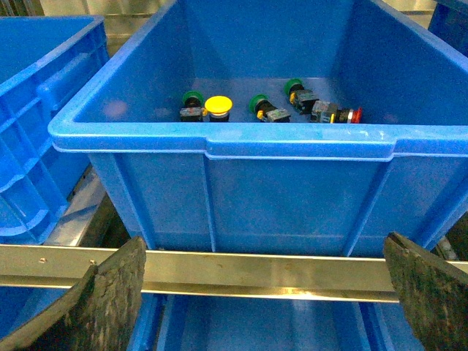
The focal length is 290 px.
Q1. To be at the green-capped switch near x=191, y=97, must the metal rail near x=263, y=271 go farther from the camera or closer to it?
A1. Farther.

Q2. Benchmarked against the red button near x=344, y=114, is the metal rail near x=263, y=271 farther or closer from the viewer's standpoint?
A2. Closer.

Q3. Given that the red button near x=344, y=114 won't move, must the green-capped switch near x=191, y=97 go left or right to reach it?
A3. Right.

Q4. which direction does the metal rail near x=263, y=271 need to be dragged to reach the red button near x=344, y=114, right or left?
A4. Right.

